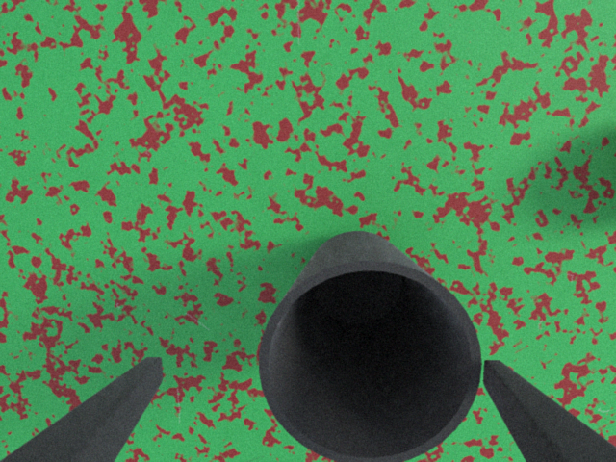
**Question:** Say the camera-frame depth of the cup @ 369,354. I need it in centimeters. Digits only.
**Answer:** 21.8

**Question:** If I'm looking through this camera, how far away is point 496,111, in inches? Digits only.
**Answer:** 8.8

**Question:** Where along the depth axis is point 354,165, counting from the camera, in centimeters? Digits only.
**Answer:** 23.2

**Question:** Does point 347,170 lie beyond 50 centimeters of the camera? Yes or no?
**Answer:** No

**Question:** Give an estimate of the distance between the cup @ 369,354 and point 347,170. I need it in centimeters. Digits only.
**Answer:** 7.9

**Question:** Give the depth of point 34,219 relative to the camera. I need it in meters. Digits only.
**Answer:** 0.244

